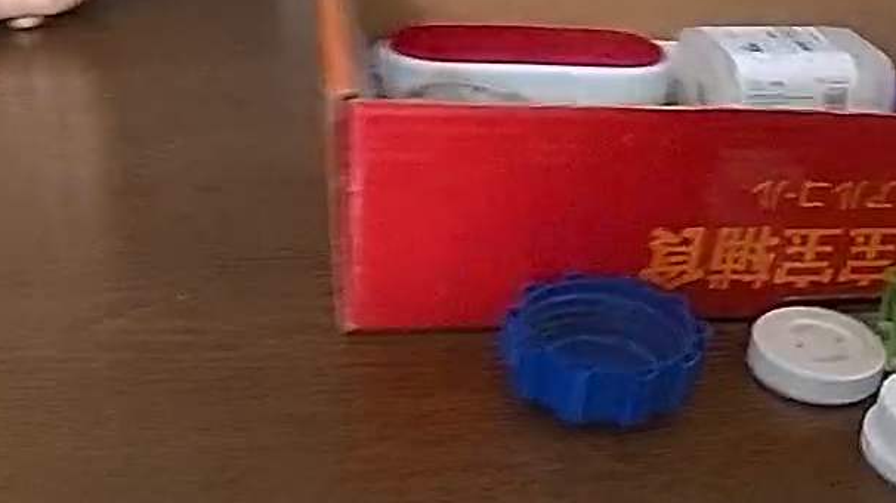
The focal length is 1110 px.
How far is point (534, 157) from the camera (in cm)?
29.4
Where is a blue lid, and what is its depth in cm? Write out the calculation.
Location: (603, 346)
Edges: (497, 352), (704, 352)
Size in the image = 704 - 497 = 207 px
True size ≈ 5.3 cm
Distance from the camera = focal length · true size / size in the image = 1110 · 5.3 / 207 = 28.4 cm
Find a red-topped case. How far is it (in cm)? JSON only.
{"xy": [527, 62], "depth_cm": 46.3}
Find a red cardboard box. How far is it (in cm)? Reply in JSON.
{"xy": [785, 225], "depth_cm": 32.4}
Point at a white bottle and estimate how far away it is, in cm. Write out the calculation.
Location: (785, 65)
Edges: (671, 64), (893, 71)
Size in the image = √((893 - 671)² + (71 - 64)²) = 222 px
True size ≈ 9.7 cm
Distance from the camera = focal length · true size / size in the image = 1110 · 9.7 / 222 = 48.5 cm
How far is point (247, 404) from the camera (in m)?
0.28
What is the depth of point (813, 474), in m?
0.28
